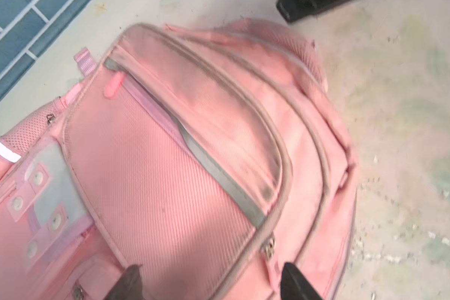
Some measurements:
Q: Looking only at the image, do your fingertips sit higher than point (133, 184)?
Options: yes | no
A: no
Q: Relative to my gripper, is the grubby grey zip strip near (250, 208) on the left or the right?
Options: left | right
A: right
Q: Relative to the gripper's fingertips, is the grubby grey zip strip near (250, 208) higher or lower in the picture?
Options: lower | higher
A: higher
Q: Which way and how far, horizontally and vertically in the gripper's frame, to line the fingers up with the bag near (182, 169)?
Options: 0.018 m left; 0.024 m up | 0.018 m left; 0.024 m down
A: 0.018 m left; 0.024 m down
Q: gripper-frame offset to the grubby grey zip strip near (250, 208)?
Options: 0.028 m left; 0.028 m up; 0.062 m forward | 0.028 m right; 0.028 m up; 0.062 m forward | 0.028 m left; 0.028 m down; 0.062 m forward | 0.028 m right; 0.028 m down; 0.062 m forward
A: 0.028 m right; 0.028 m down; 0.062 m forward
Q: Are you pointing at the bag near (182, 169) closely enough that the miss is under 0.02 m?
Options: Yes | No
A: No
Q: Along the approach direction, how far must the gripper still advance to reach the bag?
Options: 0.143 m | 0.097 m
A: 0.097 m
